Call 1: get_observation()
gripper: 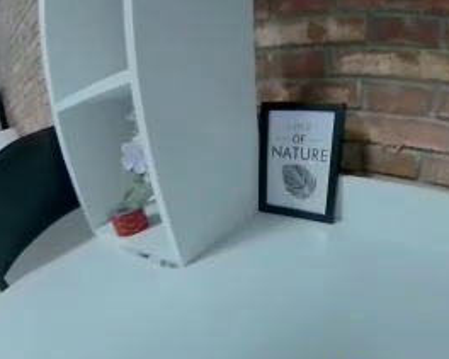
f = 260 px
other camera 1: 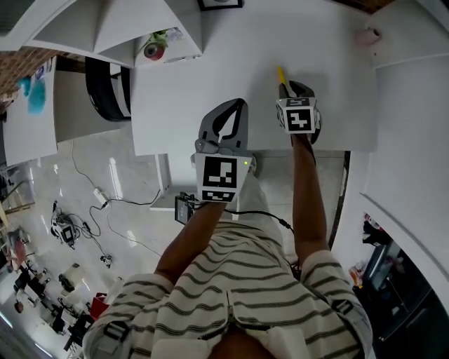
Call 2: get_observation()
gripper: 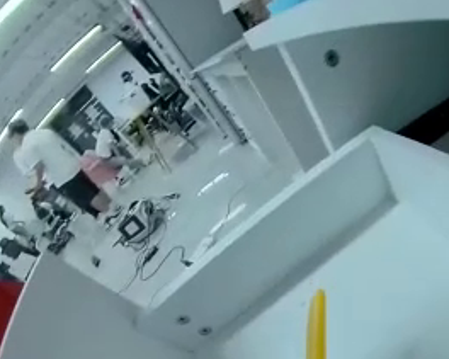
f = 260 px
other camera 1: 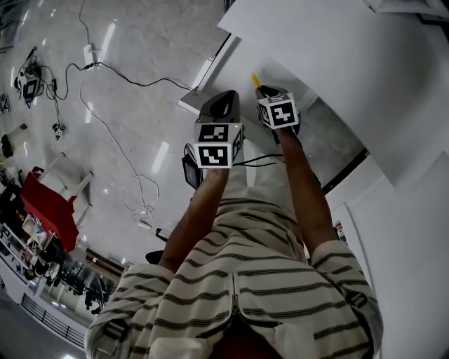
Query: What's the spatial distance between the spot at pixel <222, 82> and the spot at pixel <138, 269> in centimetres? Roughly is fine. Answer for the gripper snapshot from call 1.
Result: 30 centimetres
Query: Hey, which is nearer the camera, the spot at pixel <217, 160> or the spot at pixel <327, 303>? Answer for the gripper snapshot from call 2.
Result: the spot at pixel <327, 303>
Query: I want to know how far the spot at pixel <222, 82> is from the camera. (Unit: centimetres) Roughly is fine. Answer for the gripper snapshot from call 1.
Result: 40 centimetres
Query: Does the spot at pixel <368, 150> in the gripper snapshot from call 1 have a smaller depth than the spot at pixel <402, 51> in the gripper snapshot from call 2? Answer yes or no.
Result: no
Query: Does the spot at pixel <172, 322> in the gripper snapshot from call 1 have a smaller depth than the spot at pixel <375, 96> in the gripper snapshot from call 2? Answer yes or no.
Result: no
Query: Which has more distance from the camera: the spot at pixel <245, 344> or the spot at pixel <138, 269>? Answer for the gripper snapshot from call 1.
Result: the spot at pixel <138, 269>
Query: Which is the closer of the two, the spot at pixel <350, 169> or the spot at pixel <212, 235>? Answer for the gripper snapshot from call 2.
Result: the spot at pixel <350, 169>
